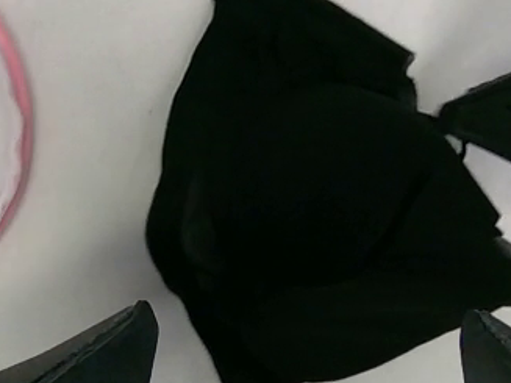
1. How wide is the cloth, so I know how far to open the claw?
A: 5.2 in
B: 3.1 in
A
2. What's the distance to the cloth from the camera position?
A: 10.1 in
B: 2.1 in
C: 4.6 in
A
